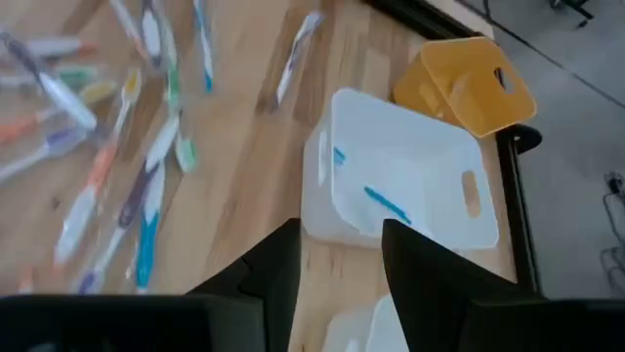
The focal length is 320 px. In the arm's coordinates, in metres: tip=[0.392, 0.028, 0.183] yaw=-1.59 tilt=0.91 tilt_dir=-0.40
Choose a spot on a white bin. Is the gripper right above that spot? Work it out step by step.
White bin: pixel (411, 166)
Going straight down, the gripper lands at: (224, 292)
Gap right in the image ≈ 0.220 m
Gap up in the image ≈ 0.167 m
Image right, in the arm's axes = (cos(yaw), sin(yaw)) = (cos(-1.59), sin(-1.59)) = (-0.019, -1.000)
Image up, in the arm's axes = (-sin(yaw), cos(yaw)) = (1.000, -0.019)
Move = gap right * image right + gap up * image up = 0.220 * (-0.019, -1.000) + 0.167 * (1.000, -0.019) = (0.163, -0.223) m
New position = tip + move = (0.392, 0.028) + (0.163, -0.223) = (0.555, -0.195) m
Distance to move = sqrt(0.163^2 + (-0.223)^2) = 0.276 m
Lined up (within 0.02 m)? 0.276 >= 0.02, so no
